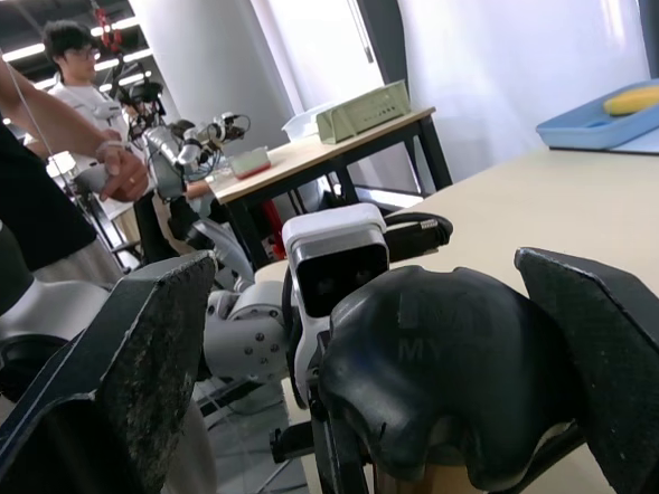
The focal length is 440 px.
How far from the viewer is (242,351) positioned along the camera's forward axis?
293mm

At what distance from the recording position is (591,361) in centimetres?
7.3

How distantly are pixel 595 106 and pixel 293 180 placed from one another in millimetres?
819

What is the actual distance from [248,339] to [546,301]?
0.764 ft

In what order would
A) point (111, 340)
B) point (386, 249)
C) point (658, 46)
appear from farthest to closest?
point (658, 46) → point (386, 249) → point (111, 340)

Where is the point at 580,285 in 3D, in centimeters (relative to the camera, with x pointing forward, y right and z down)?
(7.5, 4.2, 0.7)

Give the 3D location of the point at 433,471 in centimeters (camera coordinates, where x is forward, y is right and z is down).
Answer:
(7.5, 1.8, 3.8)

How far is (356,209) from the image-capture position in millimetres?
215

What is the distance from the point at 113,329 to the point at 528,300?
0.247 feet

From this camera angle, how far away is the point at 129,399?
63 mm

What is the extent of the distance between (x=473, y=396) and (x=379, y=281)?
0.087 feet

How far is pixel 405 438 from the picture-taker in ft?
0.22

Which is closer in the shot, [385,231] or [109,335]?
[109,335]

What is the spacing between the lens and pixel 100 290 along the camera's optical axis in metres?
0.31

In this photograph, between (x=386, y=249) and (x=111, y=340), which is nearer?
(x=111, y=340)

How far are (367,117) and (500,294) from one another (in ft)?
4.73

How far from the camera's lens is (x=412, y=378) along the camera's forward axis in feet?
0.23

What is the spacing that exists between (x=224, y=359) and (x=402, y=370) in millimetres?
245

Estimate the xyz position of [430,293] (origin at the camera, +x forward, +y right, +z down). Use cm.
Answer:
(7.9, 1.8, 0.8)

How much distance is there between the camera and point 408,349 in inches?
2.85

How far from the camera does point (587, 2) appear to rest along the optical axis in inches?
37.18

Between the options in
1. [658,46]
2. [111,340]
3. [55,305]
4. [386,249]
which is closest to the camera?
[111,340]

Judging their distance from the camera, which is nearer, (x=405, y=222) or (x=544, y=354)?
(x=544, y=354)
